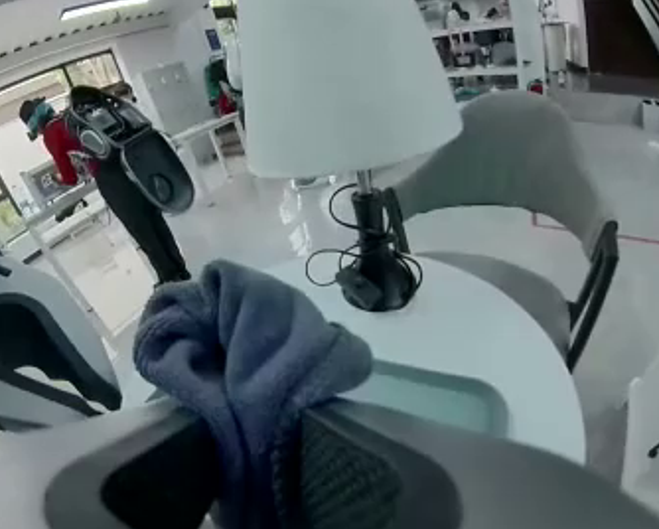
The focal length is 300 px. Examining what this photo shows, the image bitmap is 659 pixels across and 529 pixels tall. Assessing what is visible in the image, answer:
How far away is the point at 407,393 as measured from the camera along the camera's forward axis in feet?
0.898

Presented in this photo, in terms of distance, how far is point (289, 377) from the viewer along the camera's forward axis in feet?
0.313

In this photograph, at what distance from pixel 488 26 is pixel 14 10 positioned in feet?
15.443

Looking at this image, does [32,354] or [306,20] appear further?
[306,20]

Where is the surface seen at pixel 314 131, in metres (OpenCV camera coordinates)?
(-0.008, -0.096, 0.205)

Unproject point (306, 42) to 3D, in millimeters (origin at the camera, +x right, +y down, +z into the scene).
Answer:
(-9, -159, 183)

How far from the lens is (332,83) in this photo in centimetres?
19.2

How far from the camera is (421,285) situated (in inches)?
15.26

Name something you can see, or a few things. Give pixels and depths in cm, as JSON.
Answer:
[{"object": "bunched blue-grey cloth", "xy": [249, 338], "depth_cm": 9.6}]

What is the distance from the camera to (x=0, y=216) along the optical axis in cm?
249.9

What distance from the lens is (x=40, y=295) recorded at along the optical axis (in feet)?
0.377

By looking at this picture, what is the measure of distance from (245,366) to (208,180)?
371.5 cm

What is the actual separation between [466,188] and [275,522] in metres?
0.806

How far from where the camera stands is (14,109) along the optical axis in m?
2.349

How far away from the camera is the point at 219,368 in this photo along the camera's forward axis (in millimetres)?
95

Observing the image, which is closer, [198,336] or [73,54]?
[198,336]

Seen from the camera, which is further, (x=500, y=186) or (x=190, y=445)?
(x=500, y=186)

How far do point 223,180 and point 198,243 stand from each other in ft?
4.410
